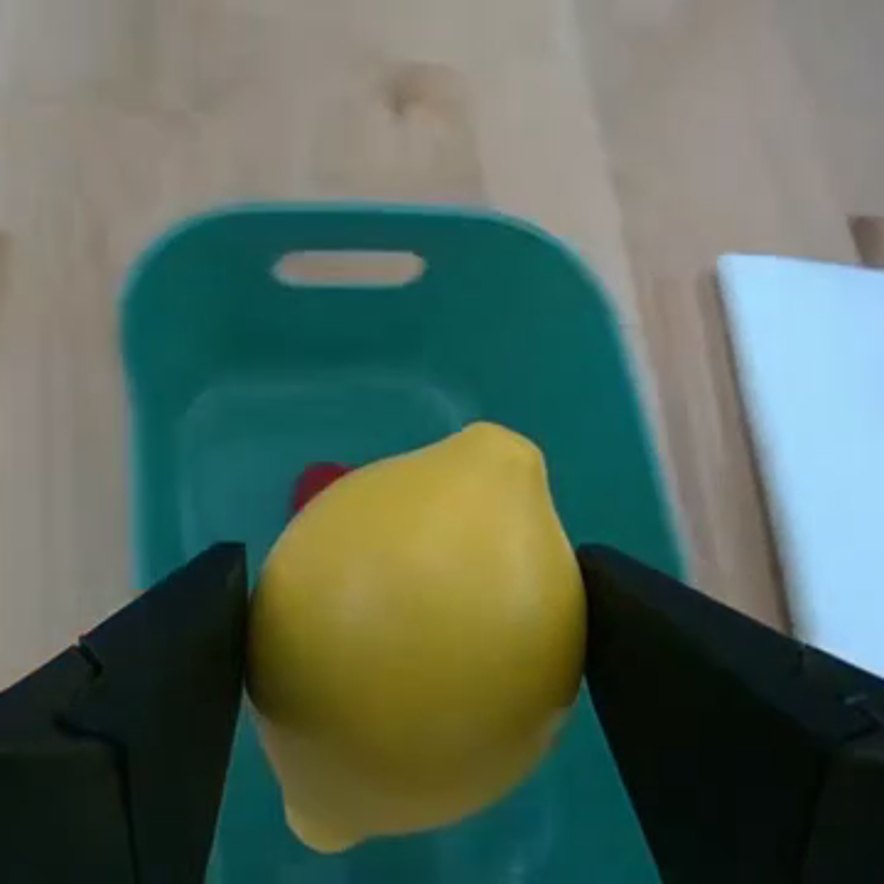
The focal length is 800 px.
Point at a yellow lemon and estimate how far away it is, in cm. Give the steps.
Pixel: (418, 605)
Edges: (360, 469), (471, 810)
Size in the image = √((471 - 360)² + (810 - 469)²) = 359 px
Actual size ≈ 4.0 cm
Distance = focal length · actual size / size in the image = 800 · 4.0 / 359 = 8.9 cm
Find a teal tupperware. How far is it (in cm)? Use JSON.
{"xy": [286, 376], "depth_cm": 20.6}
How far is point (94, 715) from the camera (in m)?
0.063
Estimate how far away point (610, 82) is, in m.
0.284
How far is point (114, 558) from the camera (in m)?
0.189
